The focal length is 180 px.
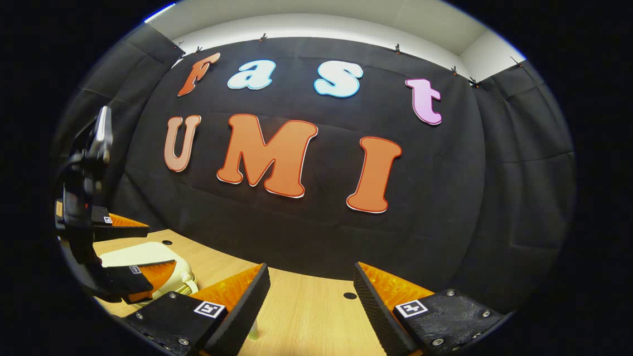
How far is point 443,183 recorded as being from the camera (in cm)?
63.1

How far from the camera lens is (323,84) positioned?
0.66 meters

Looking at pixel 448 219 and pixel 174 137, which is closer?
pixel 448 219

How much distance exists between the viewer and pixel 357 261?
26.05 inches

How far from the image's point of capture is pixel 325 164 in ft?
2.15

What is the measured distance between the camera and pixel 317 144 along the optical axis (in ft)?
2.15

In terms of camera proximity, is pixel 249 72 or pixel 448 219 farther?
pixel 249 72

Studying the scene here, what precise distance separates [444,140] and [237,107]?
91.9cm

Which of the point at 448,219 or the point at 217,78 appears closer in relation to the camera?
the point at 448,219

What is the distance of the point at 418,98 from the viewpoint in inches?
24.70

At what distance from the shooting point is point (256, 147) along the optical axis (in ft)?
2.17

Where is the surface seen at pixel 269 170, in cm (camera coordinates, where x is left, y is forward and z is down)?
(17.8, 66.3, -3.4)

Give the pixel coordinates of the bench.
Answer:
[308,321]

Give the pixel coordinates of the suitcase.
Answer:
[145, 259]

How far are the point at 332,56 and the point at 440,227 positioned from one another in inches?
39.93

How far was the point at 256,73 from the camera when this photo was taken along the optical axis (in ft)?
2.27

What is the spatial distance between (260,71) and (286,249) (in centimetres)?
93.1

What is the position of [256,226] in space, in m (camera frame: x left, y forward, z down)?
(0.242, 0.678, 0.222)

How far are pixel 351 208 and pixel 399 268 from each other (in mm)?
407
